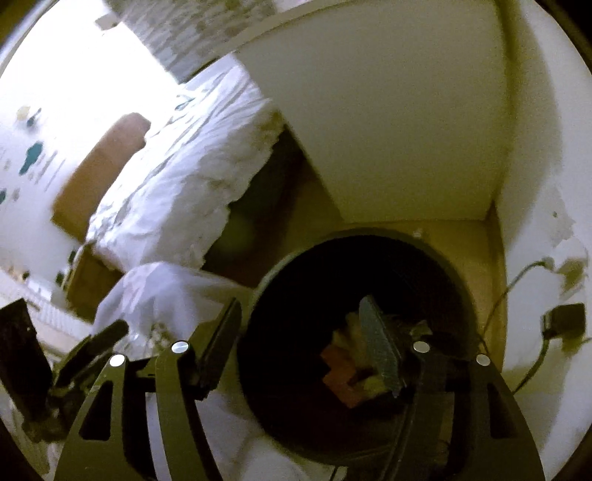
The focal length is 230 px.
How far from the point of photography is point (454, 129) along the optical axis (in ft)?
1.305

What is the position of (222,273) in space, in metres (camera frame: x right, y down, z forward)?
(-0.245, 0.087, 0.713)

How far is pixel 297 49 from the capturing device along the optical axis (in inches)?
13.35

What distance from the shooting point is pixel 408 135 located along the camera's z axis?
1.537ft

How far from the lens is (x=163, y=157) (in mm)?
1353

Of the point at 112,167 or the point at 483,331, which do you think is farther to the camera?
the point at 112,167

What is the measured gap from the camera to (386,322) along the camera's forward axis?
0.087 m

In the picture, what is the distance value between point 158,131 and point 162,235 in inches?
83.98

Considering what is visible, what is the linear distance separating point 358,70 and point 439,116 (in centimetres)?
21.3

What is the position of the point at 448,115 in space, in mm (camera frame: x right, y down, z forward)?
(343, -299, 373)

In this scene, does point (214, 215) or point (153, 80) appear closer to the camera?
point (214, 215)

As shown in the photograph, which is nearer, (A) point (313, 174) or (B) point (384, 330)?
(B) point (384, 330)

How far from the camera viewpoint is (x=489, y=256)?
563 mm

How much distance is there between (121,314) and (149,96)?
2.668 meters

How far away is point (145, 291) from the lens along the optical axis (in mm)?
313

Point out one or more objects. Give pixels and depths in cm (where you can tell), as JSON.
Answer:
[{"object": "black plug", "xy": [562, 320]}, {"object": "bed", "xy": [178, 178], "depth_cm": 67.4}]

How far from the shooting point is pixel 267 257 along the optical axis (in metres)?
0.963

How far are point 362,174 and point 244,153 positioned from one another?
1.358 ft
